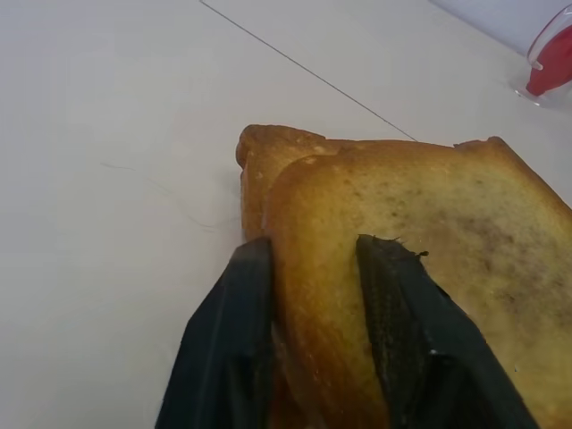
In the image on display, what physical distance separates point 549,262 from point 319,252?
8.8 cm

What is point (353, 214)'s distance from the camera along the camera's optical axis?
10.3cm

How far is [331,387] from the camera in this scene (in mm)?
77

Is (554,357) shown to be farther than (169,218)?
No

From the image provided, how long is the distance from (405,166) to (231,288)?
0.08m

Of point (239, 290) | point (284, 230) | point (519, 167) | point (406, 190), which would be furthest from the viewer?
point (519, 167)

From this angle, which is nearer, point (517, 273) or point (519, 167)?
point (517, 273)

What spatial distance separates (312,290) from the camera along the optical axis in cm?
8.5

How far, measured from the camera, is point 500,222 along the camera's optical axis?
0.12 meters

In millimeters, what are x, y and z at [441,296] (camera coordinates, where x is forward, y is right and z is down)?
(68, 30, 15)

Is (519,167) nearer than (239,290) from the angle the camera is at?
No

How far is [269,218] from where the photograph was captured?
10.1cm

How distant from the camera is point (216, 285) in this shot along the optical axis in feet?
0.24

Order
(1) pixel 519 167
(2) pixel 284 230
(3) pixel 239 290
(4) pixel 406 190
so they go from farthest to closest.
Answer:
(1) pixel 519 167, (4) pixel 406 190, (2) pixel 284 230, (3) pixel 239 290

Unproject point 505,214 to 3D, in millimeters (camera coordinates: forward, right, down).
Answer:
(123, 77, -1)

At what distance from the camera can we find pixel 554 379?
3.87 inches

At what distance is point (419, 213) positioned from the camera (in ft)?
0.37

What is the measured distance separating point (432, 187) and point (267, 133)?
63 mm

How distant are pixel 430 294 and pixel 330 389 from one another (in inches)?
1.20

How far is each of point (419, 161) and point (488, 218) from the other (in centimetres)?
3.0

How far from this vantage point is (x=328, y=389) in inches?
3.03

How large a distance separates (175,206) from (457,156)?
0.379 feet

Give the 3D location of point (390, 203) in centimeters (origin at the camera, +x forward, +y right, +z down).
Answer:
(11.1, 3.3, -0.4)
